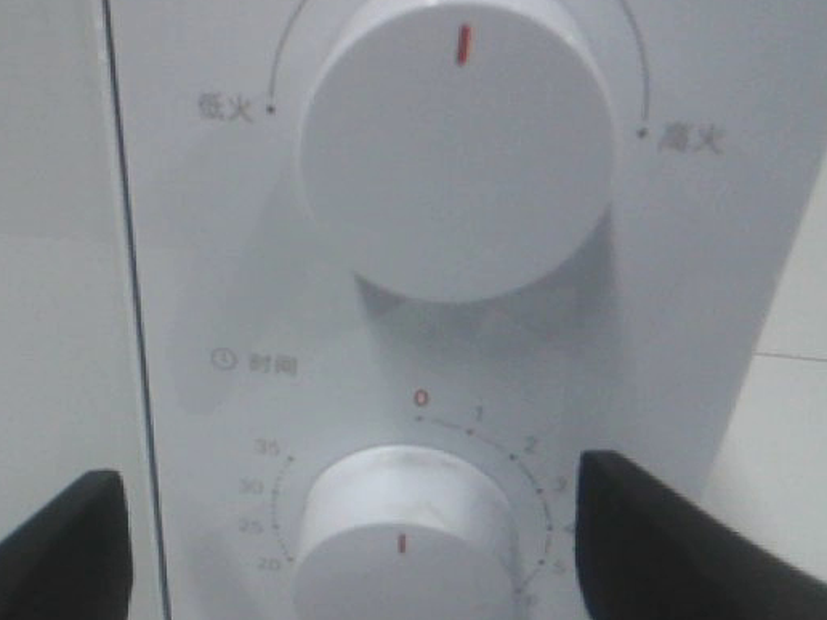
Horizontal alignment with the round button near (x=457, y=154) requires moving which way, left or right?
right
